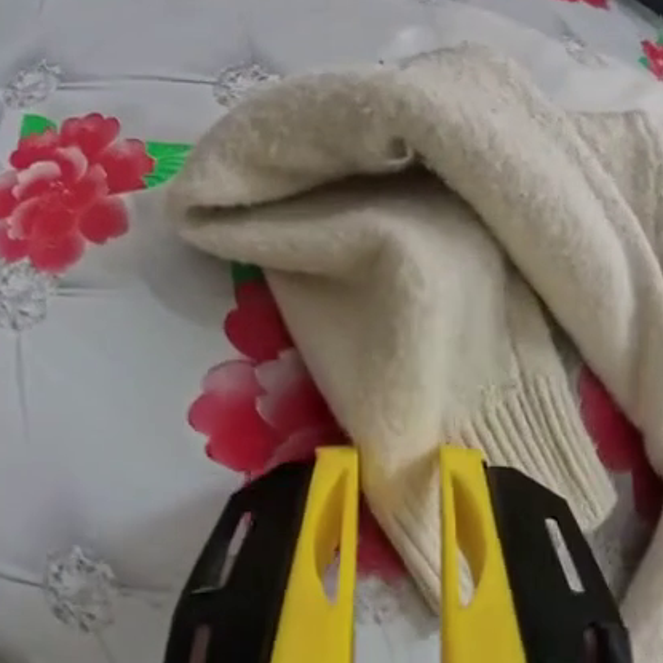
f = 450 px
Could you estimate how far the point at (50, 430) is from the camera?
~6.3 inches
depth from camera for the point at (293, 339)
~7.3 inches
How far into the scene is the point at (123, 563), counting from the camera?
~5.9 inches
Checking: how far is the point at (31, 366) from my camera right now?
~6.5 inches
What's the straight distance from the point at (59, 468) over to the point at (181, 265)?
~3.7 inches
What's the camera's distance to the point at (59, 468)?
~6.1 inches
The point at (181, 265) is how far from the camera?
~7.3 inches
